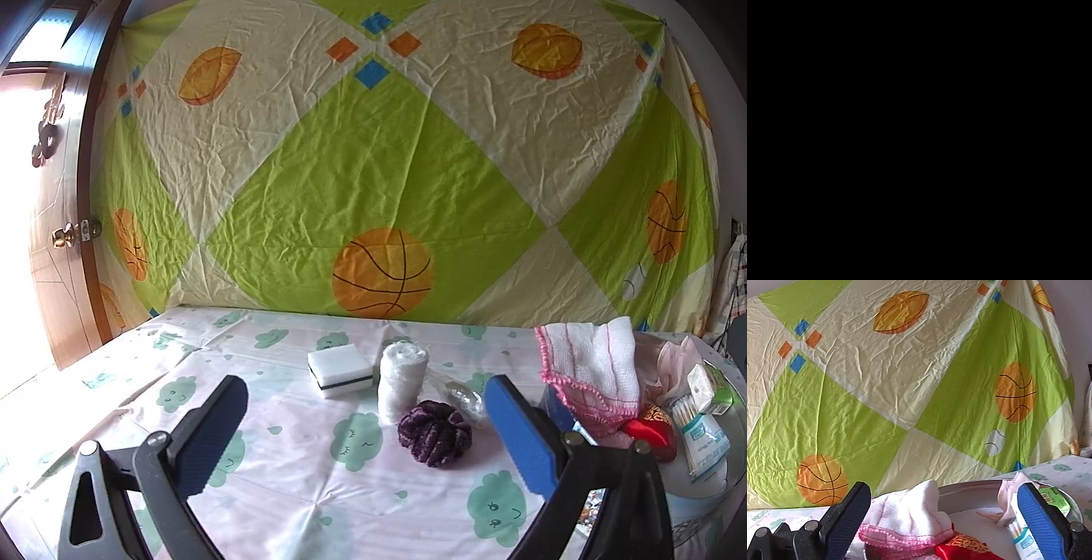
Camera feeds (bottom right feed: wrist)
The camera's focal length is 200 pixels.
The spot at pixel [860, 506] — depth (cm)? 9.9 centimeters
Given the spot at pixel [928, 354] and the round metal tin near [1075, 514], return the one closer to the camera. The round metal tin near [1075, 514]
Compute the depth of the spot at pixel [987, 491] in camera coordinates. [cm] 32.5 centimeters
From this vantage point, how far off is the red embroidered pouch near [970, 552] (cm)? 17.2 centimeters
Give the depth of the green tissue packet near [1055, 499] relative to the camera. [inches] 7.8 inches
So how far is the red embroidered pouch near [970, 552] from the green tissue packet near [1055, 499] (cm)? 12.9 centimeters
